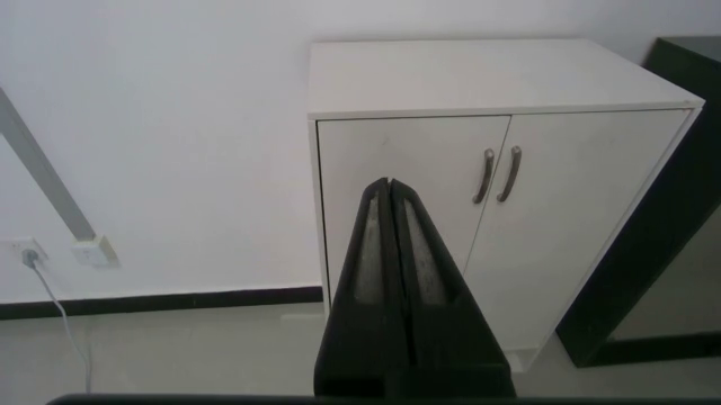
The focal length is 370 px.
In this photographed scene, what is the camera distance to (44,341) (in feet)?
3.596

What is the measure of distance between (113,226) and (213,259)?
26.1 centimetres

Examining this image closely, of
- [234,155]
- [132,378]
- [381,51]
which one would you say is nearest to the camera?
[381,51]

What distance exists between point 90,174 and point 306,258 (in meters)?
0.569

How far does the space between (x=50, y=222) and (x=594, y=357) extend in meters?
1.477

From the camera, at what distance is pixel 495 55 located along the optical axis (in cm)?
62.9

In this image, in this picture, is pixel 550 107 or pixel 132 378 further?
pixel 132 378

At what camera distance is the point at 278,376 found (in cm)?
104.3

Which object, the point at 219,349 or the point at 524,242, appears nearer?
the point at 524,242

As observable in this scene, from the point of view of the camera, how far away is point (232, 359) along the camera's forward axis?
107.2 centimetres

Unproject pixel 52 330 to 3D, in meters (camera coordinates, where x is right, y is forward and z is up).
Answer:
(-0.939, 1.119, -0.379)

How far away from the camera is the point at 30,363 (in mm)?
1054

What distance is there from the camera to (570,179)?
1.905 feet

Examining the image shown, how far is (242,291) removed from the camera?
3.755 feet

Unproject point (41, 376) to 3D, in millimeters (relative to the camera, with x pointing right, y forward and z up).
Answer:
(-896, 1032, -479)

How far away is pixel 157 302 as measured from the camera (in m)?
1.135

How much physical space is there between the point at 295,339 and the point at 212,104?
721 mm

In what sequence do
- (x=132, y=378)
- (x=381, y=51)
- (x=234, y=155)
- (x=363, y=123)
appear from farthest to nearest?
1. (x=132, y=378)
2. (x=234, y=155)
3. (x=381, y=51)
4. (x=363, y=123)

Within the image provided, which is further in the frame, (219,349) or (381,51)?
(219,349)

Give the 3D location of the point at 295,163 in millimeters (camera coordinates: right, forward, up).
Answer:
(-149, 866, 101)

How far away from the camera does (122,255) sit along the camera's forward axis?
1008 millimetres

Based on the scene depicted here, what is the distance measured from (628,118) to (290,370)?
3.250ft

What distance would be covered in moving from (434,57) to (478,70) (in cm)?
8.2
